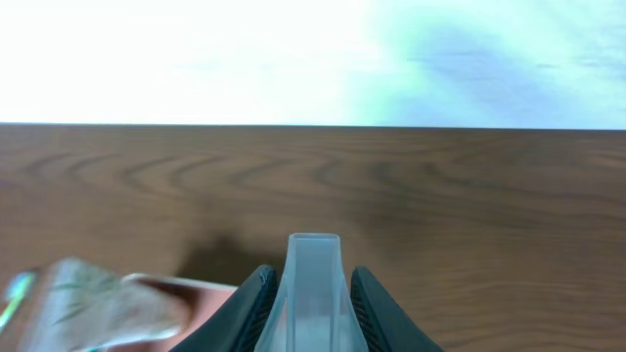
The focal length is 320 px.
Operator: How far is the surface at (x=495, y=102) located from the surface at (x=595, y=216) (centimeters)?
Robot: 19.6 cm
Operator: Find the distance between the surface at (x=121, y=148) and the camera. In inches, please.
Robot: 22.4 in
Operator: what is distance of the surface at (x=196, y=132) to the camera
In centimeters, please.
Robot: 56.2 cm
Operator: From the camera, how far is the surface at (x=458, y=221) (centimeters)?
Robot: 43.4 cm
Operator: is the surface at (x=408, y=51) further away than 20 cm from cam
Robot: yes
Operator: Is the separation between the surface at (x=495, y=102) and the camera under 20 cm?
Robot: no
